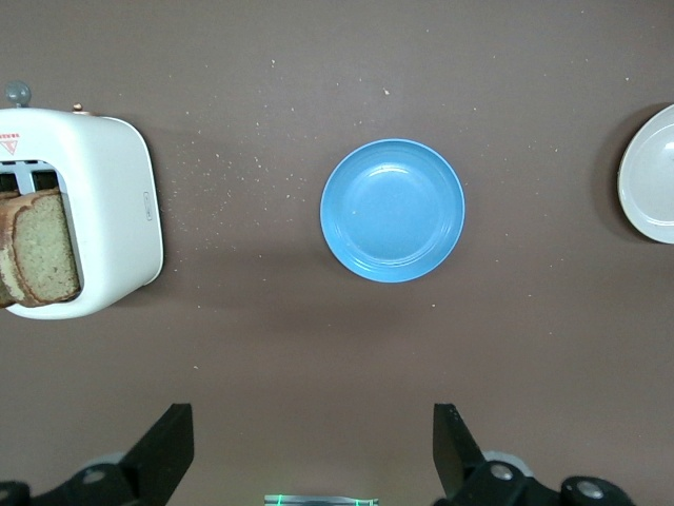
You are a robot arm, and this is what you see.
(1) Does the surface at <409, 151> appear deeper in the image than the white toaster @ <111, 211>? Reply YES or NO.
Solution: YES
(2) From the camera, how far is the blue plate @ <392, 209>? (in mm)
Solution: The blue plate @ <392, 209> appears at a camera distance of 577 millimeters.
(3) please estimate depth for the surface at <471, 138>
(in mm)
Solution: The surface at <471, 138> appears at a camera distance of 561 millimeters.
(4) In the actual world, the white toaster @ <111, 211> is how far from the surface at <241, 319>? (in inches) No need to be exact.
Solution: Going straight from the white toaster @ <111, 211> to the surface at <241, 319> covers 10 inches.
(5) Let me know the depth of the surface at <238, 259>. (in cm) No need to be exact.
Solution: The surface at <238, 259> has a depth from the camera of 60 centimeters.
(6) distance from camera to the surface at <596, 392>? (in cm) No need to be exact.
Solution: The camera is separated from the surface at <596, 392> by 66 centimeters.
